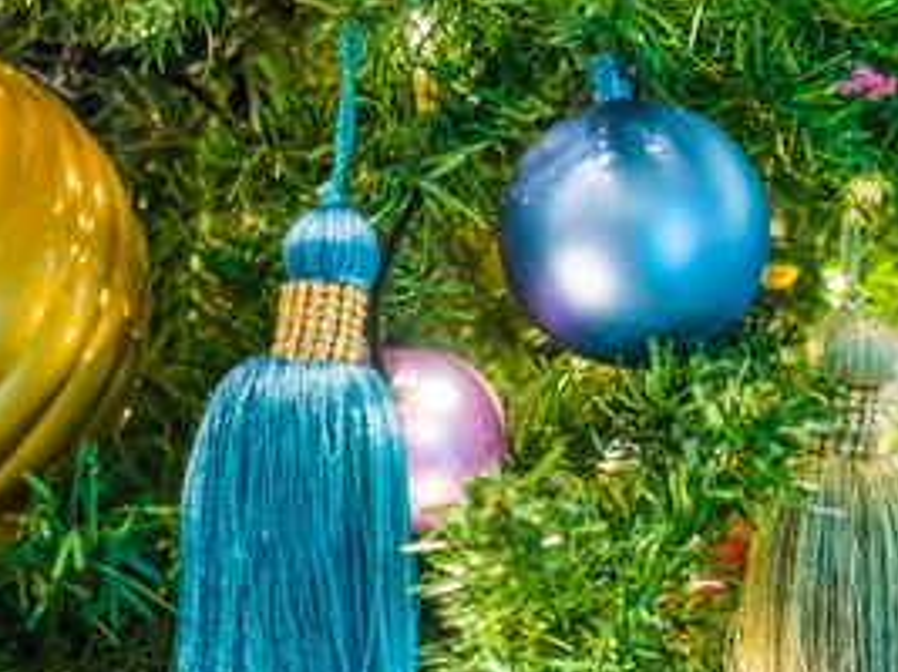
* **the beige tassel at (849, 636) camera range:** 875 mm
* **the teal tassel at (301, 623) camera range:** 777 mm
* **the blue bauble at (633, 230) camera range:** 795 mm
